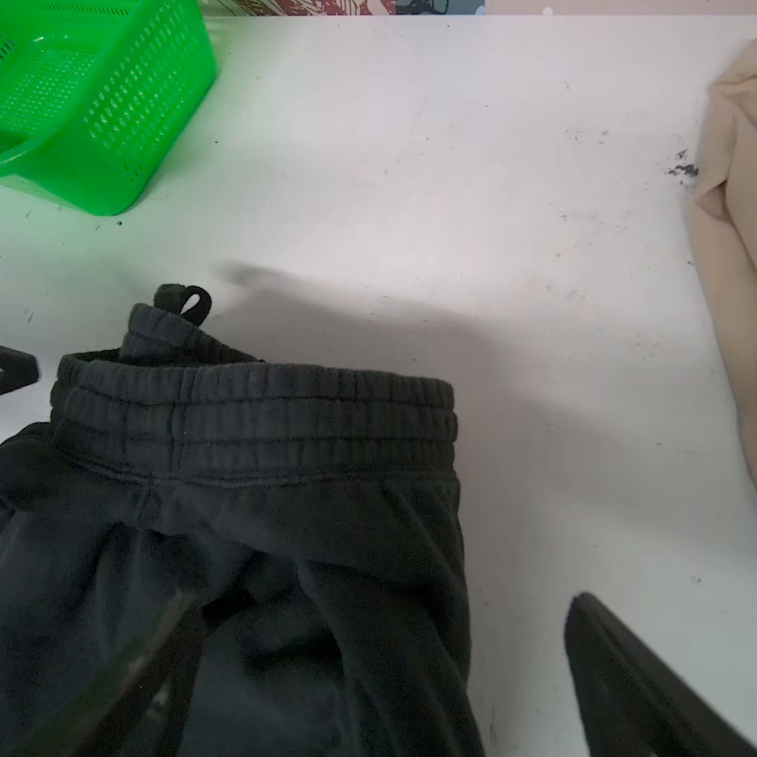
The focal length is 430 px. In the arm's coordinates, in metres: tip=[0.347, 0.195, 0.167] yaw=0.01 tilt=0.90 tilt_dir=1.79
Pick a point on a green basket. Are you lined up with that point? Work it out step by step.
Green basket: pixel (123, 111)
Where the gripper would land, going straight down: (449, 585)
Gap right in the image ≈ -0.233 m
Gap up in the image ≈ 0.323 m
Image right, in the arm's axes = (cos(yaw), sin(yaw)) = (cos(0.01), sin(0.01)) = (1.000, 0.010)
Image up, in the arm's axes = (-sin(yaw), cos(yaw)) = (-0.010, 1.000)
Move = gap right × image right + gap up × image up = -0.233 × (1.000, 0.010) + 0.323 × (-0.010, 1.000) = (-0.236, 0.321) m
New position = tip + move = (0.347, 0.195) + (-0.236, 0.321) = (0.111, 0.516) m
Length of the move = √((-0.236)² + 0.321²) = 0.398 m
Lined up (within 0.02 m)? 0.398 ≥ 0.02, so no
